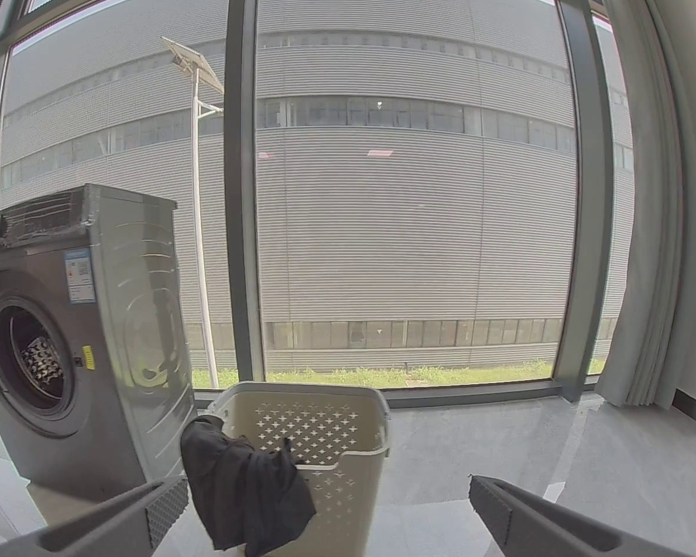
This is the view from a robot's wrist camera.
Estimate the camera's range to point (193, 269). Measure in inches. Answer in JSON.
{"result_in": 43.6}
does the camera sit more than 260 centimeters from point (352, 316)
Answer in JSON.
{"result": false}
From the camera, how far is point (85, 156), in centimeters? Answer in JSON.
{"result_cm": 102.1}
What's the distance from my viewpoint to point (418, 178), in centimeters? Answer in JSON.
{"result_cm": 114.2}
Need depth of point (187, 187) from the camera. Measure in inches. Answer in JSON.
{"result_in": 42.4}
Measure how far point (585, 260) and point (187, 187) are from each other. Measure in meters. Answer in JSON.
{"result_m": 1.683}
